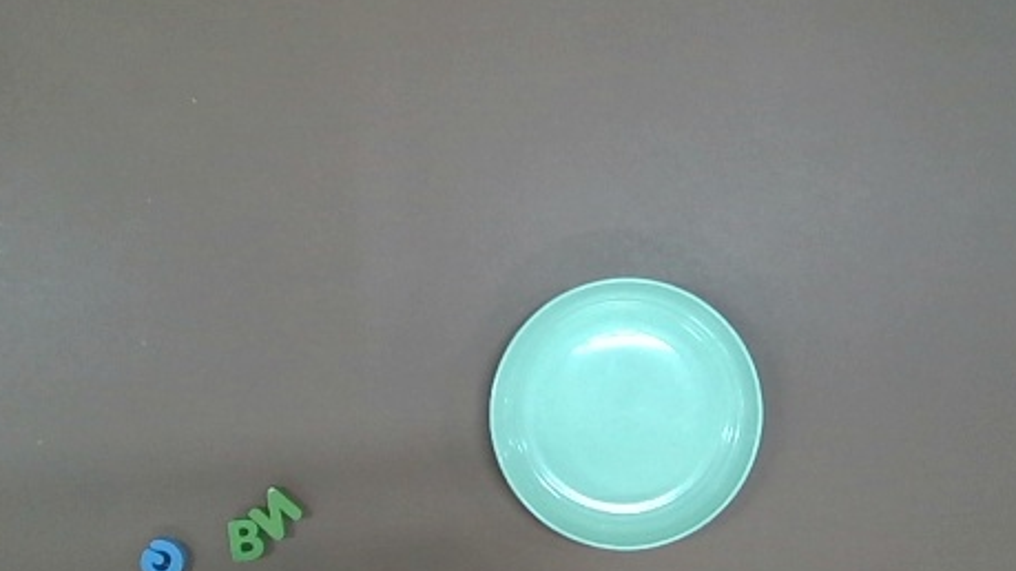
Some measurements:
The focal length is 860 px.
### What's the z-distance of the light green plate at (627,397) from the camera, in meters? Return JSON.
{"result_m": 0.643}

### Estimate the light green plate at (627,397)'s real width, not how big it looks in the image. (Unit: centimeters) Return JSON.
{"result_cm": 19.8}

